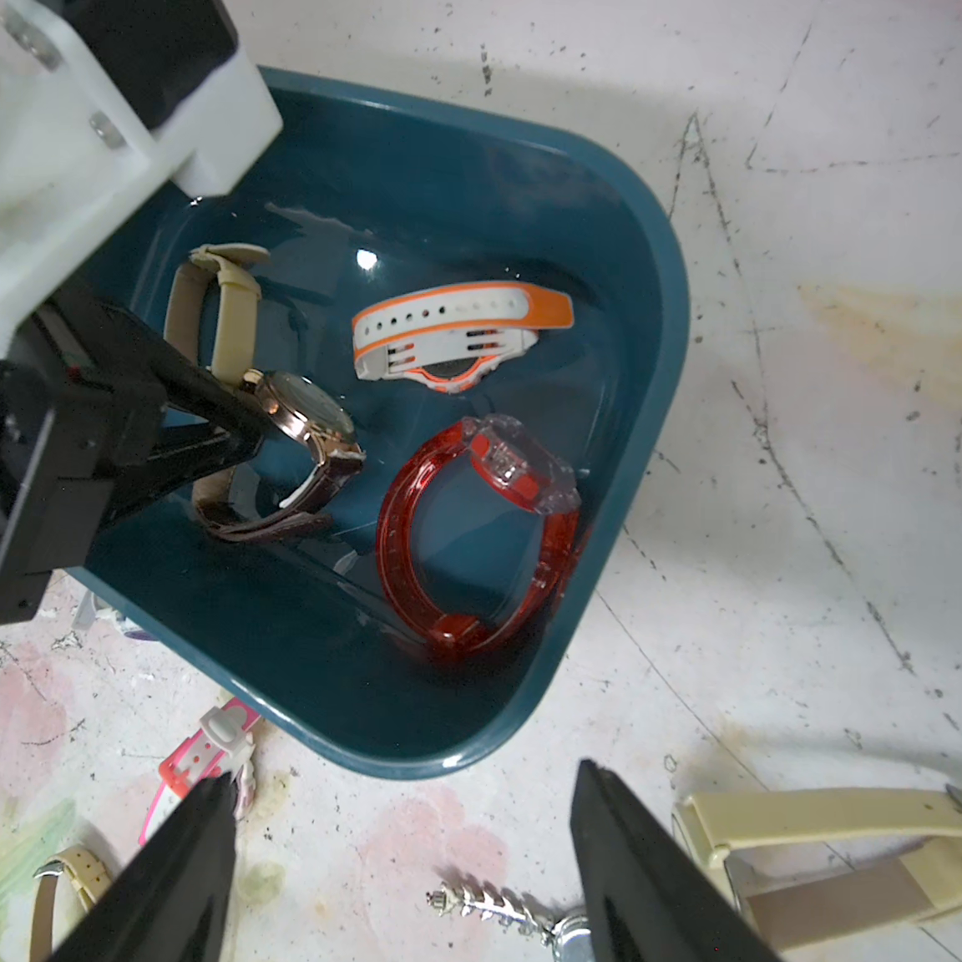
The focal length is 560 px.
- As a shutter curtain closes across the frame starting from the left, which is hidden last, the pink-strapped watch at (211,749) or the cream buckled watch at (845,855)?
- the cream buckled watch
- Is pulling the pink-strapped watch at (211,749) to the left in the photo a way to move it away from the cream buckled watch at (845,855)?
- yes
